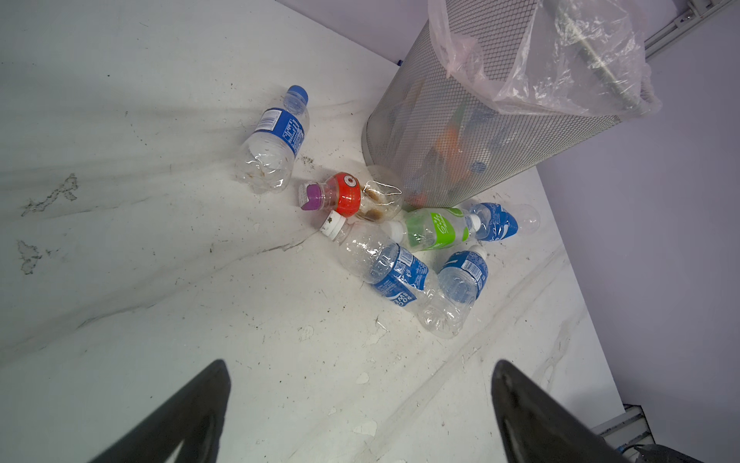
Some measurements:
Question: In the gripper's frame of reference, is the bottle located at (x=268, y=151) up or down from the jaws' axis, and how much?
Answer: 3.0cm up

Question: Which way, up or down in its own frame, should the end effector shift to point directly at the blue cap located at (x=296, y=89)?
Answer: up

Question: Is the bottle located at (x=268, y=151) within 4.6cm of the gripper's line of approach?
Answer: no

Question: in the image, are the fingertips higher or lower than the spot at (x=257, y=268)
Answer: lower

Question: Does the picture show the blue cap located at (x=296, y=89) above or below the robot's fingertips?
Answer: above

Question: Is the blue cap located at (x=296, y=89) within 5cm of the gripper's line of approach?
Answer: no

